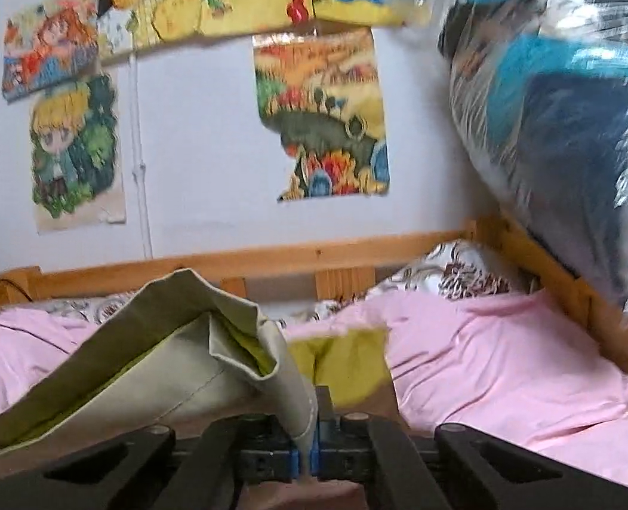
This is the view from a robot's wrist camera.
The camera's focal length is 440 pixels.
**The spot at pixel (90, 258) — depth?**
37.5 in

**The spot at pixel (227, 262) — depth?**
34.5 in

**The spot at pixel (255, 430) — depth?**
3.8 in

**The spot at pixel (186, 242) — depth?**
37.2 in

**The spot at pixel (296, 55) — depth?**
34.8 in

**The spot at pixel (147, 83) — depth?**
35.3 in

**Can you tell how far the spot at pixel (18, 193) is from the camera?**
36.7 in

